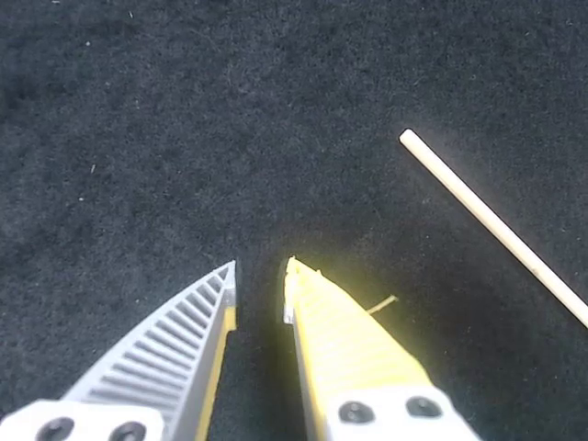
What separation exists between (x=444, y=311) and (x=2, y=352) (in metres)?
0.16

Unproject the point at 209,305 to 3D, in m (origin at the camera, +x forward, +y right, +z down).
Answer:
(0.118, -0.024, 0.024)

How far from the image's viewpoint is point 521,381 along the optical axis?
0.549ft

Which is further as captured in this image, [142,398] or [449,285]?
[449,285]

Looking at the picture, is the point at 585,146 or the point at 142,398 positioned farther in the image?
the point at 585,146

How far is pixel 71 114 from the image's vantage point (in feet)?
0.52

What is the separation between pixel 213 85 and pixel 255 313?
9.5 centimetres

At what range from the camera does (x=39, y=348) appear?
0.14m

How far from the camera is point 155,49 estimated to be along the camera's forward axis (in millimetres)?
173

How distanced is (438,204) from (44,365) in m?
0.16

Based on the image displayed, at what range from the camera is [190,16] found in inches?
7.08

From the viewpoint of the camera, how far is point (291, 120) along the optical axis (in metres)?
0.18

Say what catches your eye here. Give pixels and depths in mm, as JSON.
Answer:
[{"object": "chopstick", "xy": [487, 225], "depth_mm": 179}]

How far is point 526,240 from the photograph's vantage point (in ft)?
0.59

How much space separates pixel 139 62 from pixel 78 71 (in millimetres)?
23

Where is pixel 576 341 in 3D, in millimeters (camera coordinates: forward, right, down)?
(174, 119, 51)

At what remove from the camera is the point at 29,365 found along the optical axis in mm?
142
